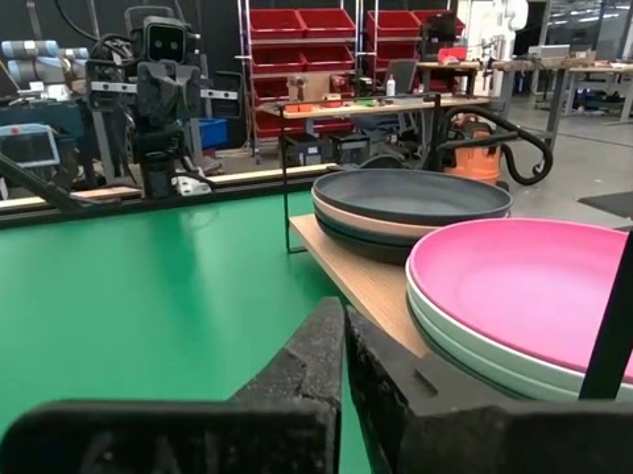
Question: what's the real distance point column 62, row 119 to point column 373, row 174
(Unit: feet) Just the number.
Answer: 8.0

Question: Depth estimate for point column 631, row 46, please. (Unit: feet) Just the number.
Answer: 16.7

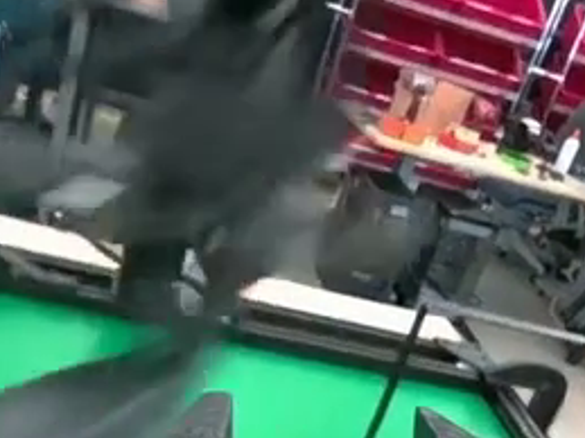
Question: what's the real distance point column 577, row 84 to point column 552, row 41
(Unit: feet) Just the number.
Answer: 1.0

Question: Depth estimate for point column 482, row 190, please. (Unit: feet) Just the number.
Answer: 11.9

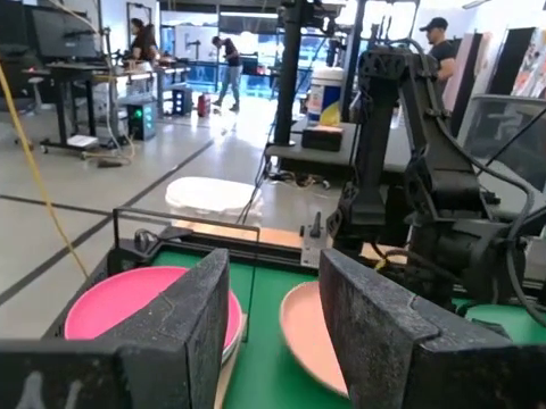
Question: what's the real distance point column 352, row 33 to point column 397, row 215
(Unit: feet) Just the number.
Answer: 1.6

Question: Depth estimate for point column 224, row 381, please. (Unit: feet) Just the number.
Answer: 1.3

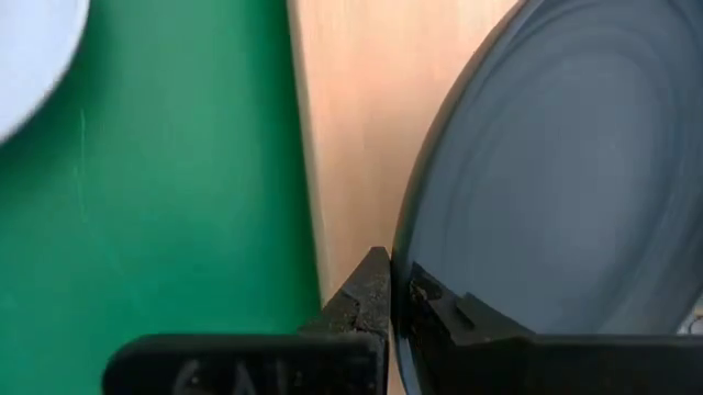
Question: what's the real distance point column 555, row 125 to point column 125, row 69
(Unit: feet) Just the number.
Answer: 0.6

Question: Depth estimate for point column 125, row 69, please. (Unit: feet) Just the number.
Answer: 0.5

